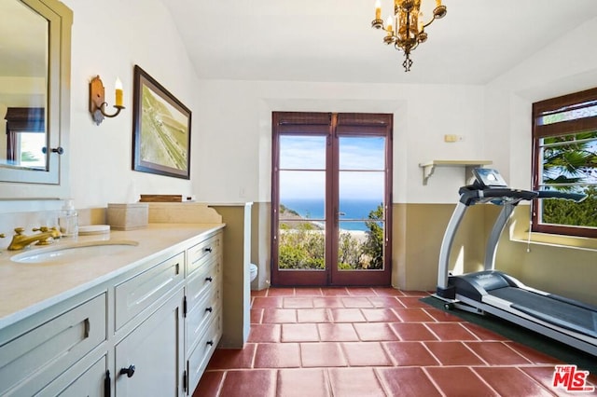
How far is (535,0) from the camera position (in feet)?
8.05

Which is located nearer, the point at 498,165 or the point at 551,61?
the point at 551,61

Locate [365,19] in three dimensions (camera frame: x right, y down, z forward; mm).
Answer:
(612, -1649, 2678)

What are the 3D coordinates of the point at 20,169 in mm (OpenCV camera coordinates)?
(-1093, -116, 1148)

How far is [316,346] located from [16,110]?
221cm

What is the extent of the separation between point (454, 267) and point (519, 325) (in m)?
1.09

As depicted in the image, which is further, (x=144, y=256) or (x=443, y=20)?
(x=443, y=20)

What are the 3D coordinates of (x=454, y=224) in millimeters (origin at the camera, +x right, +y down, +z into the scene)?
(1598, 262, 2982)

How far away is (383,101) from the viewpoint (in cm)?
362

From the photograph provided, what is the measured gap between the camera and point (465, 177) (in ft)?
12.0

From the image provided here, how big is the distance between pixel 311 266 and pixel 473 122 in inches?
108

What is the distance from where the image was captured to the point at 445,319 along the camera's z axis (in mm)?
2750

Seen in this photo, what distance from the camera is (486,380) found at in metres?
1.83

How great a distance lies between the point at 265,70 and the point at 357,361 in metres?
3.07

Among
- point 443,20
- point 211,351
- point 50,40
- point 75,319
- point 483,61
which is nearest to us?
point 75,319

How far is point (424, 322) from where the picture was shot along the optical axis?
2666mm

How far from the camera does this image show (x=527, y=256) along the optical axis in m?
3.15

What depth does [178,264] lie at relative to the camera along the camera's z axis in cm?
134

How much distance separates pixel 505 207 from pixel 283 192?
2.48 metres

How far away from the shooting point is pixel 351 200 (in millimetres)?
3781

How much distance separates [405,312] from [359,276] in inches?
36.8

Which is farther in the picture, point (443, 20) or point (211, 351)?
point (443, 20)

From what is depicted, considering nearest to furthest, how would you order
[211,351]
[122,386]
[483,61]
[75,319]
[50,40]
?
[75,319] < [122,386] < [50,40] < [211,351] < [483,61]
